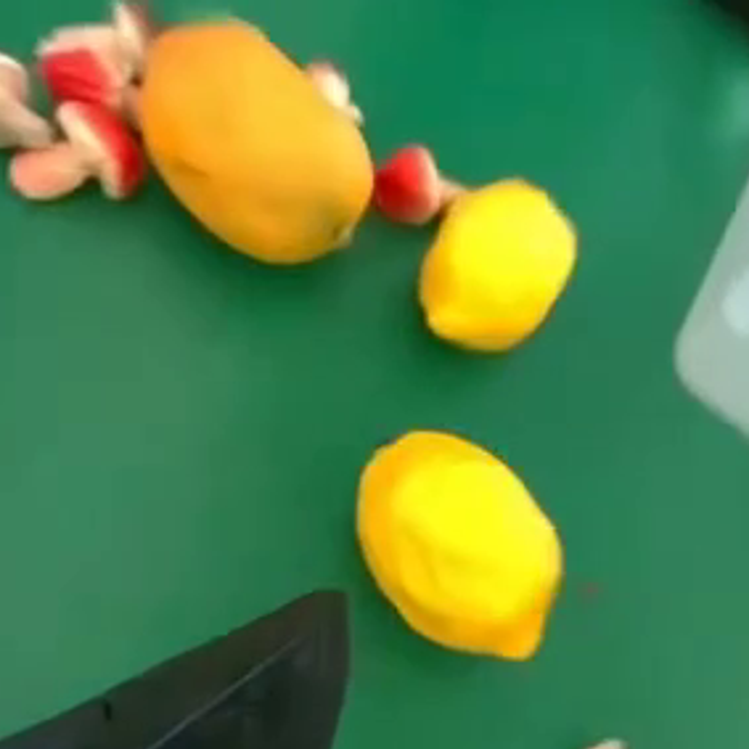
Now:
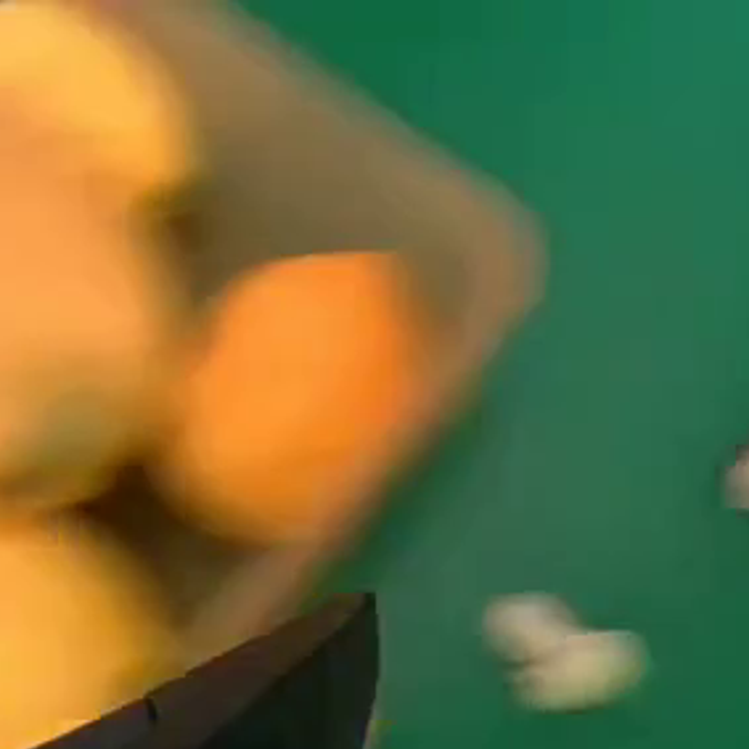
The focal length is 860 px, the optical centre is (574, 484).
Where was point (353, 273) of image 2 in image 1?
out of view
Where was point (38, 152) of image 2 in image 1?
out of view
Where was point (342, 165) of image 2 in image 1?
out of view
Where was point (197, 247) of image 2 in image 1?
out of view
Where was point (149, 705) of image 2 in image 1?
on the gripper
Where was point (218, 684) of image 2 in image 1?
on the gripper
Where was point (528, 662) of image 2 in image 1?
out of view
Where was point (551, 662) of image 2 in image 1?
out of view
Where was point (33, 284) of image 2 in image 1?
out of view
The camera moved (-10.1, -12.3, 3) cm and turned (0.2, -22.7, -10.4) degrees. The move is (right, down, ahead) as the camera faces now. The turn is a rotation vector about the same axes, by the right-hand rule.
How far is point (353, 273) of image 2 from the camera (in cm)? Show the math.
Match in image 1: out of view, so can't triangulate
Depth ≈ 21.0 cm
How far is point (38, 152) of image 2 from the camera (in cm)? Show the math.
Match in image 1: out of view, so can't triangulate
Depth ≈ 19.0 cm
